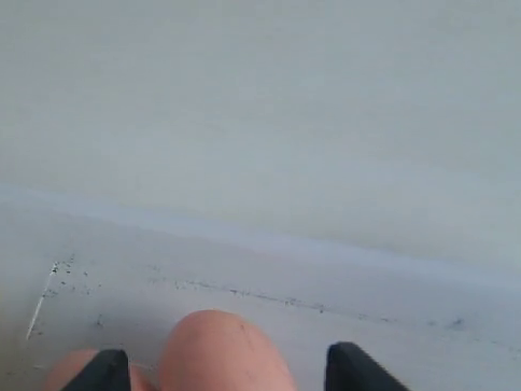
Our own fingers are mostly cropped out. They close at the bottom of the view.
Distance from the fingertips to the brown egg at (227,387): 5 cm.
